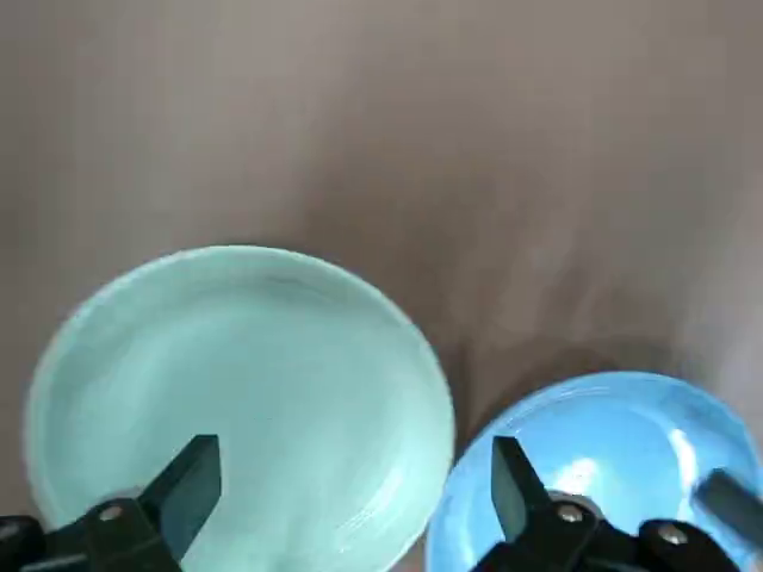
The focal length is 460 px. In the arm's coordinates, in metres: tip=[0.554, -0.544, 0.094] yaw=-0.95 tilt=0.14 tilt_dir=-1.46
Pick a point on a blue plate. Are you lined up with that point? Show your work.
Blue plate: at (628, 440)
Where the gripper would land: (349, 356)
Offset right in the picture ~ 0.159 m
Offset up in the picture ~ -0.055 m
Picture right, in the arm's axes = (cos(yaw), sin(yaw)) = (cos(-0.95), sin(-0.95)) = (0.582, -0.813)
Picture up, in the arm's axes = (-sin(yaw), cos(yaw)) = (0.813, 0.582)
Move = offset right * picture right + offset up * picture up = 0.159 * (0.582, -0.813) + (-0.055) * (0.813, 0.582) = (0.048, -0.161) m
New position = tip + move = (0.554, -0.544) + (0.048, -0.161) = (0.602, -0.705) m
Length of the move = sqrt(0.048**2 + (-0.161)**2) = 0.168 m
Lined up (within 0.02 m)? 0.168 >= 0.02, so no
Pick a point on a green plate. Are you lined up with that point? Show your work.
Green plate: at (266, 348)
Where the gripper would land: (349, 356)
Offset right in the picture ~ -0.043 m
Offset up in the picture ~ 0.005 m
Picture right, in the arm's axes = (cos(yaw), sin(yaw)) = (cos(-0.95), sin(-0.95)) = (0.582, -0.813)
Picture up, in the arm's axes = (-sin(yaw), cos(yaw)) = (0.813, 0.582)
Move = offset right * picture right + offset up * picture up = -0.043 * (0.582, -0.813) + 0.005 * (0.813, 0.582) = (-0.021, 0.038) m
New position = tip + move = (0.554, -0.544) + (-0.021, 0.038) = (0.533, -0.506) m
Length of the move = sqrt((-0.021)**2 + 0.038**2) = 0.043 m
Lined up (within 0.02 m)? 0.043 >= 0.02, so no
